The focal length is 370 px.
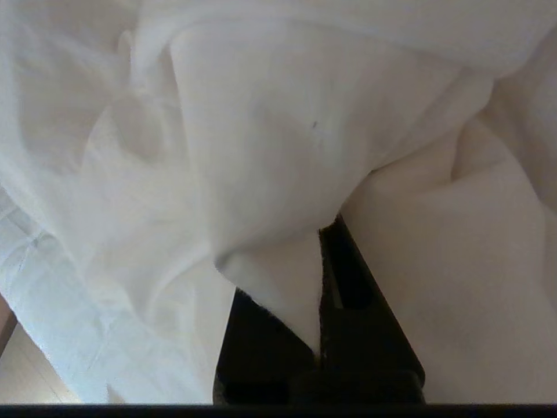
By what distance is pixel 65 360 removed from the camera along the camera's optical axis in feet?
1.727

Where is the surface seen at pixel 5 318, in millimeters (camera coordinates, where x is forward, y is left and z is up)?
(1664, 1243, -498)

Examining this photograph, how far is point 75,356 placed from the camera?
1.679ft

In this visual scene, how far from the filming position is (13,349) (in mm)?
1643

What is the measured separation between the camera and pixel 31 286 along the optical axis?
62.8 centimetres

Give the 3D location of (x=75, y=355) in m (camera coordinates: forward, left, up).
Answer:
(0.512, 0.283, -0.204)

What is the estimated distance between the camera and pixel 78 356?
508 mm

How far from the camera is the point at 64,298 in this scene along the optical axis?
0.562 m

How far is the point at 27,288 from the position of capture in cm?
63.6

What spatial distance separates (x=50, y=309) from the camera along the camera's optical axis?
1.883ft

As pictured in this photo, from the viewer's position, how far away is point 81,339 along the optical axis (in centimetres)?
51.3
